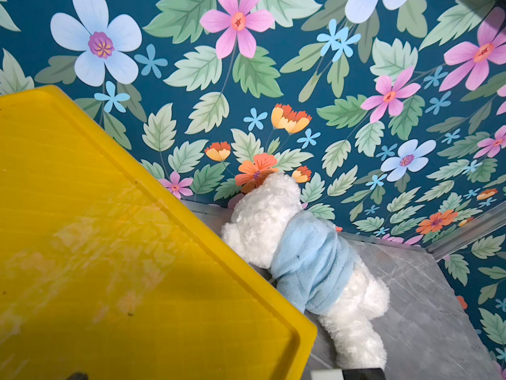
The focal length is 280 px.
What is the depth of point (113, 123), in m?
0.360
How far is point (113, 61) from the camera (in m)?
0.303
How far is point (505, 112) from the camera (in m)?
0.428
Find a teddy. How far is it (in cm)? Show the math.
Location: (273, 233)
Edge pixels: (245, 195), (383, 344)
Span in the image = √((383 − 245)² + (344 − 195)²) = 203 px
Real span ≈ 27.8 cm
Distance = focal length × real span / span in the image = 280 × 27.8 / 203 = 38.3 cm
